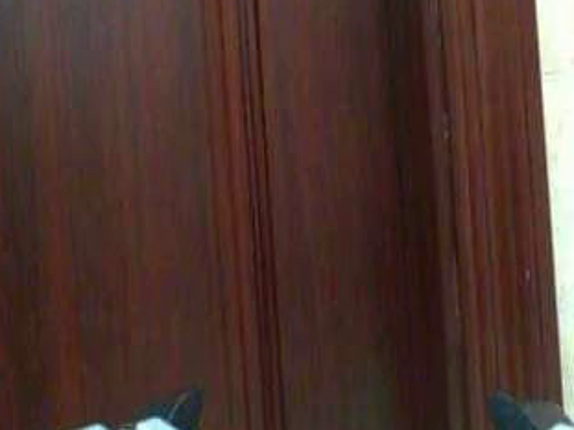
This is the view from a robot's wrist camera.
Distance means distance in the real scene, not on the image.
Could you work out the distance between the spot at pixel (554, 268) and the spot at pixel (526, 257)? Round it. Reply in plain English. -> The spot at pixel (554, 268) and the spot at pixel (526, 257) sit about 3 cm from each other.
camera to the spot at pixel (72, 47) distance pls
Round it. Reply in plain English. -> The depth of the spot at pixel (72, 47) is 51 cm.
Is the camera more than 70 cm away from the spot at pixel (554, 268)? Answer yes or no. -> No
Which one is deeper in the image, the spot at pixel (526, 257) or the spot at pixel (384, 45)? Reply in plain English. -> Comparing how far the spot at pixel (384, 45) and the spot at pixel (526, 257) are from the camera, the farther is the spot at pixel (384, 45).
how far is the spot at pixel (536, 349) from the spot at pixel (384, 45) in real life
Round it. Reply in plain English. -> The actual distance between the spot at pixel (384, 45) and the spot at pixel (536, 349) is close to 23 cm.
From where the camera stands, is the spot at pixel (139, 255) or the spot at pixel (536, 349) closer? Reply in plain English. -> In this photo, of the spot at pixel (139, 255) and the spot at pixel (536, 349), the one closer to the camera is the spot at pixel (536, 349).
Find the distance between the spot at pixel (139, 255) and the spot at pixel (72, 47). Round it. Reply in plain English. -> The straight-line distance between the spot at pixel (139, 255) and the spot at pixel (72, 47) is 14 cm.
